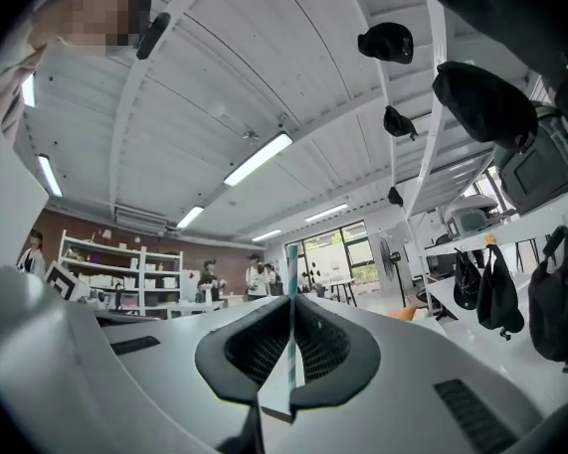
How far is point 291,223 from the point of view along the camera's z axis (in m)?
4.978

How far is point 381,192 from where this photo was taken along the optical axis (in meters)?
3.908

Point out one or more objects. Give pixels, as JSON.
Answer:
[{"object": "thin teal-and-white striped straw", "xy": [291, 318]}]

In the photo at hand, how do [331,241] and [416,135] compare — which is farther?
[331,241]

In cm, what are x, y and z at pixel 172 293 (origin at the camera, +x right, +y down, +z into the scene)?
(-296.3, 177.5, 332.2)

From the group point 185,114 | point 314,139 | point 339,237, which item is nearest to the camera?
point 185,114

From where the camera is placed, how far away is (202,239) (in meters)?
4.672

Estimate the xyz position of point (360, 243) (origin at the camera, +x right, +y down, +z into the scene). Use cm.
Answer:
(248.8, 56.1, 454.1)

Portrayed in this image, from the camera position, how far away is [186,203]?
3.189 m

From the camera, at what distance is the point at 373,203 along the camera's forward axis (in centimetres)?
447.0

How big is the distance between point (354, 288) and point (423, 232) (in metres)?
2.663

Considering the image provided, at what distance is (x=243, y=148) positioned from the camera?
207.3 cm

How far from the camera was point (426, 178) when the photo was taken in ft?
2.066

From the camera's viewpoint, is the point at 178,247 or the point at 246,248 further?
the point at 246,248

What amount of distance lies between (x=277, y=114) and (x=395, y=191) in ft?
5.621

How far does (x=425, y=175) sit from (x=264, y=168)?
7.870 feet

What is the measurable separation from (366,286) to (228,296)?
4.052 metres

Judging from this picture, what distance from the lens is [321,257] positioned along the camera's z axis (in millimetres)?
5182
